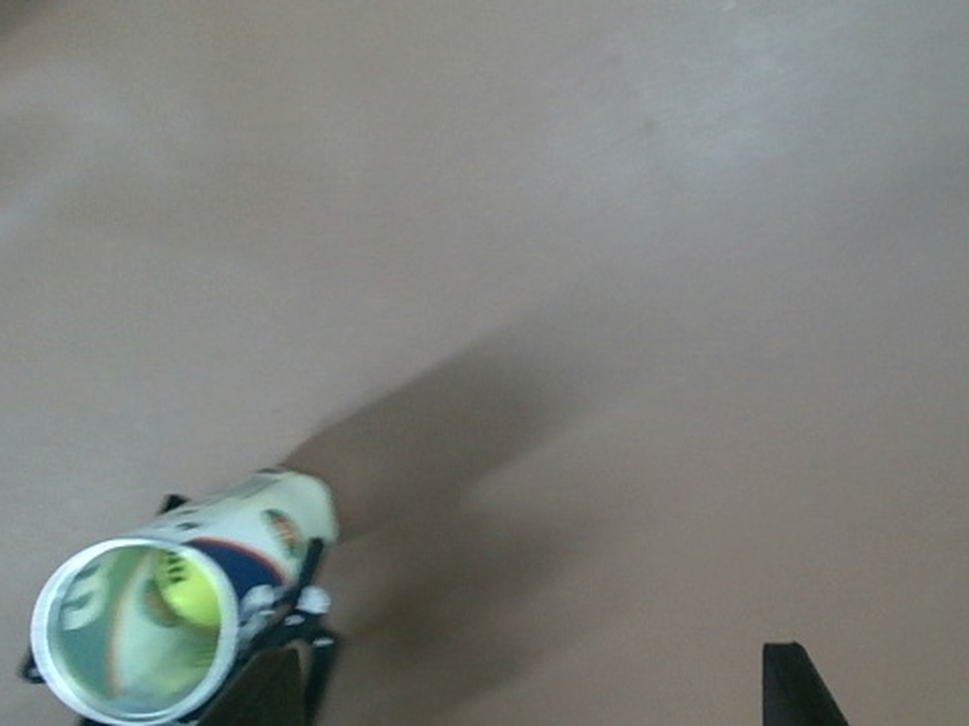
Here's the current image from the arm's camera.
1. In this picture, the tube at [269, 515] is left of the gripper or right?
left
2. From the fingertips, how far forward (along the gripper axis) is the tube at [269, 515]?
roughly 23.3 cm
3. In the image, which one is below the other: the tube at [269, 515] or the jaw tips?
the jaw tips
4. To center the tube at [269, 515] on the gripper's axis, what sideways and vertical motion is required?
14.9 cm left, then 3.9 cm down
